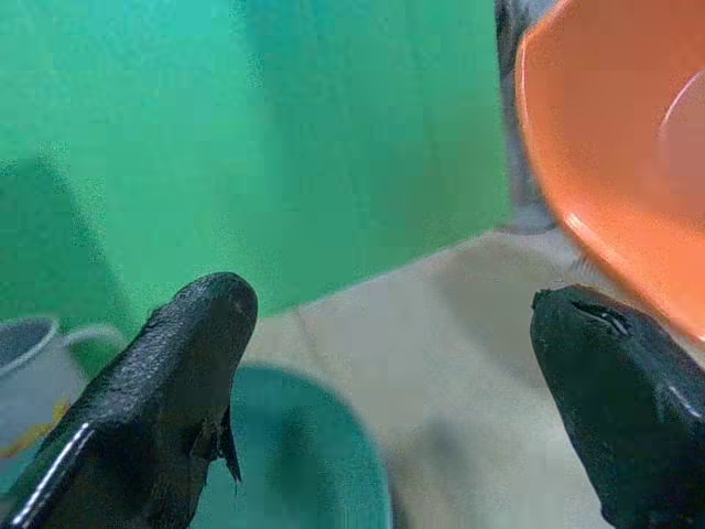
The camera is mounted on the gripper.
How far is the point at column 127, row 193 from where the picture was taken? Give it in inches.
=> approx. 14.9 inches
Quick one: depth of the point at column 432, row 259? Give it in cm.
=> approx. 50.3 centimetres
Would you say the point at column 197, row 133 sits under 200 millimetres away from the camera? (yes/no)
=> no
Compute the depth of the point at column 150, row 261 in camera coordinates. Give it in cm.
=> approx. 40.2 centimetres
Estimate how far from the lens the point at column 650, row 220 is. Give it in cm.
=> approx. 19.8 centimetres
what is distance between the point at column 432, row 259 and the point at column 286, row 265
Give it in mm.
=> approx. 163 millimetres
